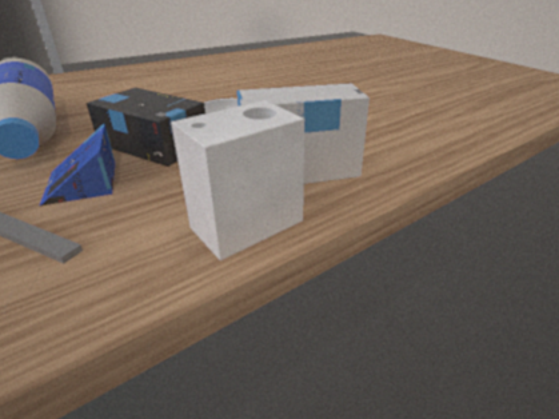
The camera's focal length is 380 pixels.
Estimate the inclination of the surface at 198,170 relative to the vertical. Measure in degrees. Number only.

0

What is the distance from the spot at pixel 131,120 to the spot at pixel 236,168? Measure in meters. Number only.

0.160

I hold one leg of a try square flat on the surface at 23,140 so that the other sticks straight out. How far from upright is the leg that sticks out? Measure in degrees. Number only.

90

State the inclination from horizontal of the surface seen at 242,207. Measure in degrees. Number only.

90

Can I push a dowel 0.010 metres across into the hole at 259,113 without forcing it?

Yes

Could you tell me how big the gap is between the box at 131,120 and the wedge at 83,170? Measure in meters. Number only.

0.015

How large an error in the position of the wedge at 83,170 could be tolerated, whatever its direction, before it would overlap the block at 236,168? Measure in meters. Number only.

0.078

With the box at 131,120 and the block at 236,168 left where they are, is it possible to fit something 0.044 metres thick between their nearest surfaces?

Yes

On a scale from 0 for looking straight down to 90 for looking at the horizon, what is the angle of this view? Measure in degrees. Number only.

55

